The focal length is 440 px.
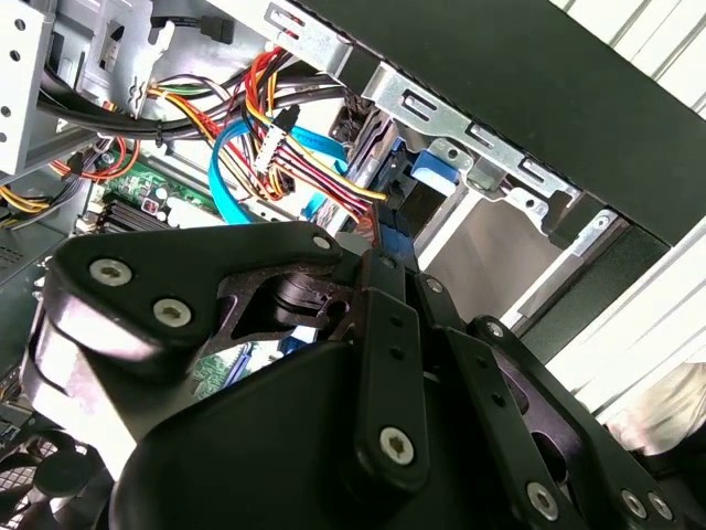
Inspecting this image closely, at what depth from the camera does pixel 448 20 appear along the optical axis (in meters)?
0.123

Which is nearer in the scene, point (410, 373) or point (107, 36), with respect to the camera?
point (410, 373)

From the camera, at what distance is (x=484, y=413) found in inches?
3.14

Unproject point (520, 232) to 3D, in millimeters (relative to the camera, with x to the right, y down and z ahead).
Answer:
(91, -17, 235)

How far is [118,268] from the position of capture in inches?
2.90

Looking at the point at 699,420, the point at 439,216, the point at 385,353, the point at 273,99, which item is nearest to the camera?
the point at 385,353

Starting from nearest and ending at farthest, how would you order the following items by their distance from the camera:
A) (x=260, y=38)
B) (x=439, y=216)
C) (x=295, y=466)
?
(x=295, y=466)
(x=439, y=216)
(x=260, y=38)

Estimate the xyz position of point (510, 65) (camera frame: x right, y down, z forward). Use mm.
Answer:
(47, -58, 128)

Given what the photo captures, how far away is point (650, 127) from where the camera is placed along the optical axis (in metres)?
0.135

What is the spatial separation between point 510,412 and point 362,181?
0.368 ft

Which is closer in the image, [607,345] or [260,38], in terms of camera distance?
[260,38]

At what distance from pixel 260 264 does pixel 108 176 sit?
249 millimetres

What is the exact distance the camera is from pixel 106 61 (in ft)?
0.776

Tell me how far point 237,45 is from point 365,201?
183mm

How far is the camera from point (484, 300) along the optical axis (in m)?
0.243

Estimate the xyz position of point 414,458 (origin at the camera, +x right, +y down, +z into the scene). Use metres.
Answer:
(0.009, 0.029, 0.064)

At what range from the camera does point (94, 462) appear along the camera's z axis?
352mm

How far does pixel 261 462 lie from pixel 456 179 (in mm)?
125

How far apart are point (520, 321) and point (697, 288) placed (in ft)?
0.947

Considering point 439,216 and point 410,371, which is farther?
point 439,216

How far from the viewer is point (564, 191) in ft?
0.499

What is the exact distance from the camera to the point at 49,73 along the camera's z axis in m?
0.184

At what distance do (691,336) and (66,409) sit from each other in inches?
18.65
